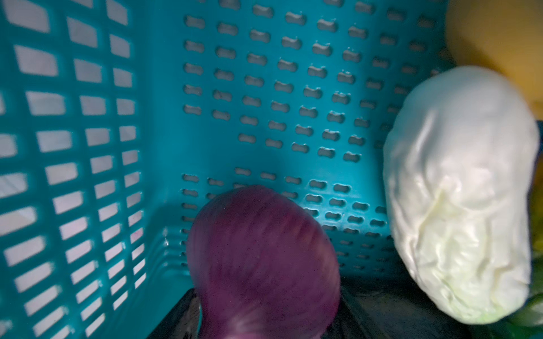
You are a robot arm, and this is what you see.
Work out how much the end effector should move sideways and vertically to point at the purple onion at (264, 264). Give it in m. Right 0.001 m; up 0.033 m
